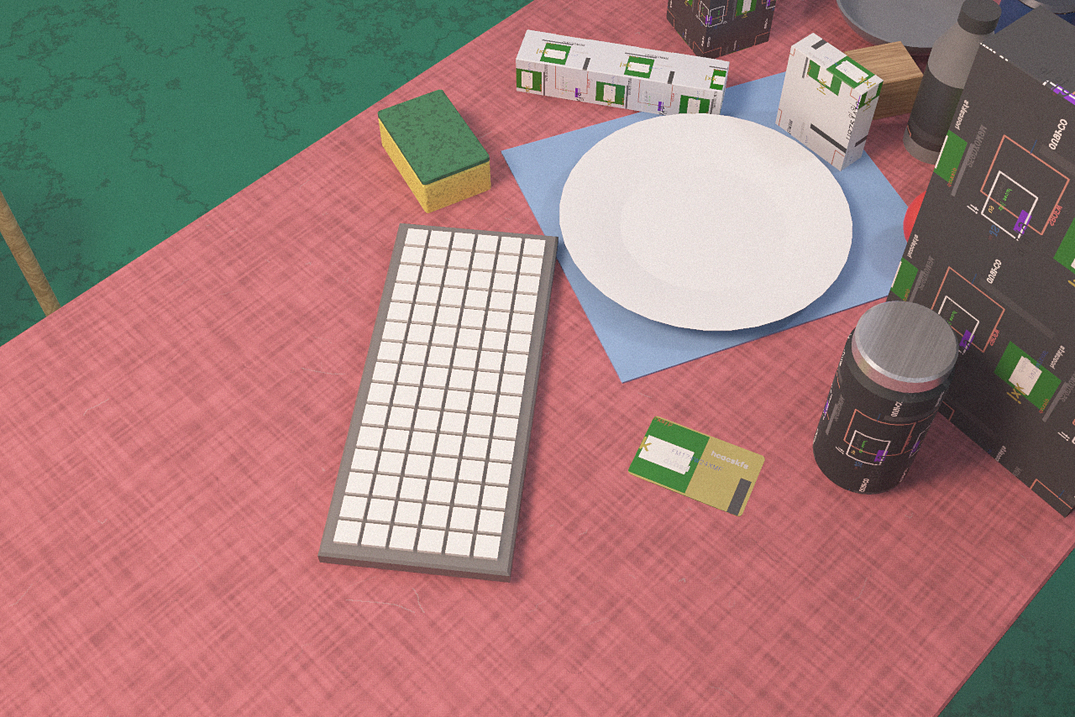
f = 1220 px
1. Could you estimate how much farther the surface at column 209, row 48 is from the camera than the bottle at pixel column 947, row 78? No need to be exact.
Close to 158 cm.
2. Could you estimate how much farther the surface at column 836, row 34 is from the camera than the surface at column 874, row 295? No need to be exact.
Close to 19 cm.
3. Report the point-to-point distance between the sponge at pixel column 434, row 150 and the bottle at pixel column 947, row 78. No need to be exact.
My estimate is 42 cm.
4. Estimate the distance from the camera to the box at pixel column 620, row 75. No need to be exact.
The camera is 106 cm from the box at pixel column 620, row 75.
